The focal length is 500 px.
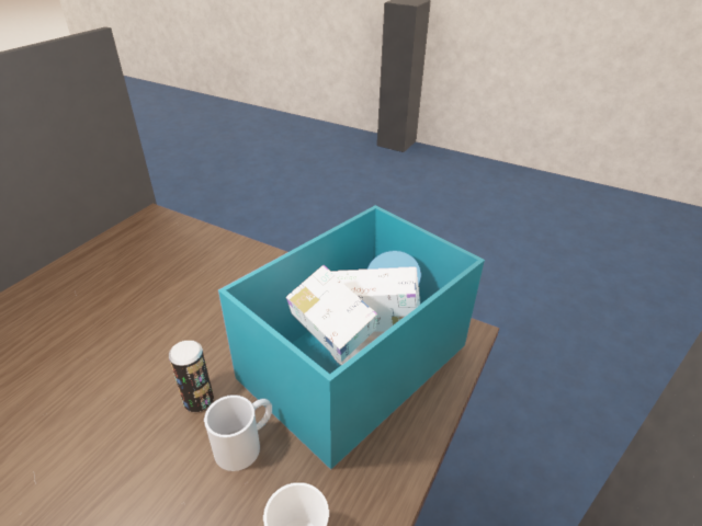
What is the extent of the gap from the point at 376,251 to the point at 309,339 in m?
0.235

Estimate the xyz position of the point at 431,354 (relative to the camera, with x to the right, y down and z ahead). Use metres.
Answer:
(0.145, 0.165, 0.895)

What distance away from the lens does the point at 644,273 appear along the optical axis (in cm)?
242.4

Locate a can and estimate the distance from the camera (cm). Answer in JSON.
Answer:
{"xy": [191, 376], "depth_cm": 81.4}

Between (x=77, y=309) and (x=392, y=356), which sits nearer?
(x=392, y=356)

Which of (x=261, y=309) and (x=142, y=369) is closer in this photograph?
(x=261, y=309)

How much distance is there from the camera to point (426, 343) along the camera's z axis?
85.2 cm

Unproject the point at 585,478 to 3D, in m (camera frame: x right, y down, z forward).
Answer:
(0.747, 0.687, 1.581)

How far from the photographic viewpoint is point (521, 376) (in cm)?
190.4

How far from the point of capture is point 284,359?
73.5 cm

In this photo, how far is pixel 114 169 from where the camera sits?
4.205 ft

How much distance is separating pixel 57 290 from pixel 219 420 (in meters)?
0.585

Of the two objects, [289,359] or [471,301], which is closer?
[289,359]

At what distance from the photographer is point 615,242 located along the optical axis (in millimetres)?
2628

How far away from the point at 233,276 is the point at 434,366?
0.525m

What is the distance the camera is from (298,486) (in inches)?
27.33

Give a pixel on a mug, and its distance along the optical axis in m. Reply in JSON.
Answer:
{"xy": [229, 422], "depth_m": 0.825}

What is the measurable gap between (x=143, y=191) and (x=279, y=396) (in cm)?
84.6

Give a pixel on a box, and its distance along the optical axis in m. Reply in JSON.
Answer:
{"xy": [332, 312], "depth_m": 0.761}

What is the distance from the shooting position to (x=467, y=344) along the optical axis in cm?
101.5
